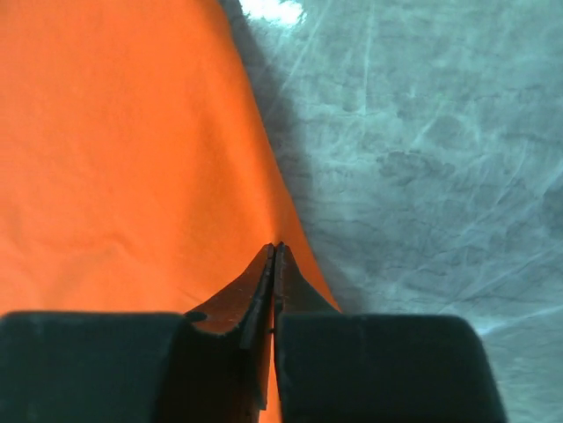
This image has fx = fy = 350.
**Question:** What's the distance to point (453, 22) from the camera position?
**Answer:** Around 112 mm

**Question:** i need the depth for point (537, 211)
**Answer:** Around 129 mm

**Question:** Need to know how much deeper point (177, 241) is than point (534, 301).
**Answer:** Around 37 mm

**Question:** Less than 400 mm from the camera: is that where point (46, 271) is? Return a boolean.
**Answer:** True

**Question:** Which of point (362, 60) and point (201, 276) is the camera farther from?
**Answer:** Point (201, 276)

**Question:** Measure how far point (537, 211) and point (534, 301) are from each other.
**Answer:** Around 42 mm

